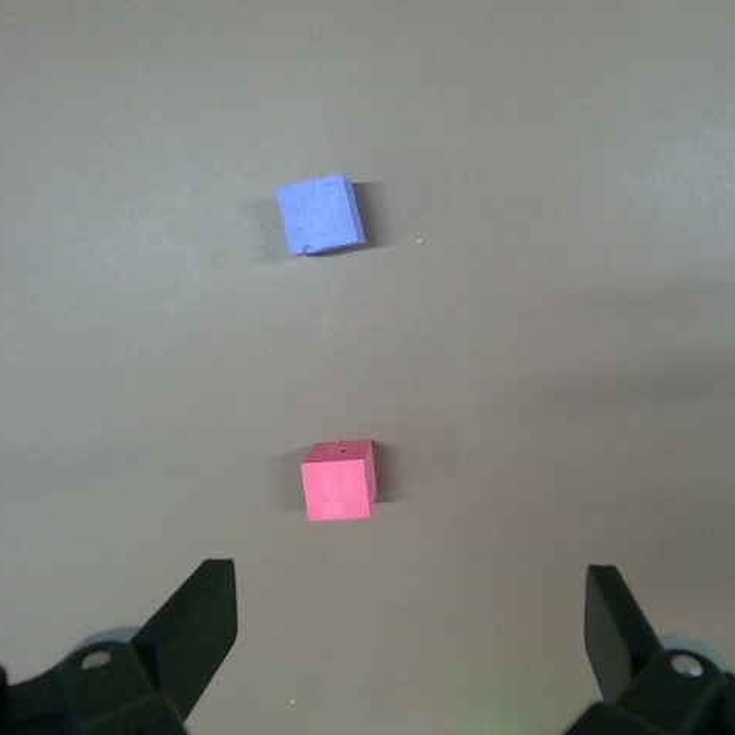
Scanning upward from the bottom edge of the image, which of the block at column 319, row 210 or the red-pink cube at column 337, row 467 do you hit last?
1) the red-pink cube
2) the block
2)
In image coordinates where y increases downward, which object has the smaller y value: the block at column 319, row 210 or the red-pink cube at column 337, row 467?
1) the red-pink cube
2) the block
2)
